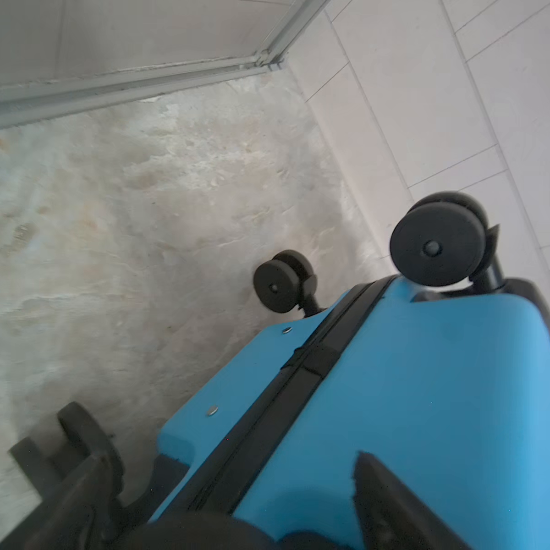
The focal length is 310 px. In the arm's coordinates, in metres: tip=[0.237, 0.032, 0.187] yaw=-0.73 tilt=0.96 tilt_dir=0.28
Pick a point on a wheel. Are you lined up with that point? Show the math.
Wheel: pixel (439, 235)
Going straight down, the gripper lands at: (83, 425)
Offset right in the picture ≈ 0.164 m
Offset up in the picture ≈ 0.114 m
Picture right, in the arm's axes = (cos(yaw), sin(yaw)) = (cos(-0.73), sin(-0.73)) = (0.745, -0.667)
Picture up, in the arm's axes = (-sin(yaw), cos(yaw)) = (0.667, 0.745)
Move = offset right * picture right + offset up * picture up = 0.164 * (0.745, -0.667) + 0.114 * (0.667, 0.745) = (0.198, -0.024) m
New position = tip + move = (0.237, 0.032) + (0.198, -0.024) = (0.435, 0.008) m
Distance to move = sqrt(0.198^2 + (-0.024)^2) = 0.199 m
Lined up (within 0.02 m)? 0.199 >= 0.02, so no
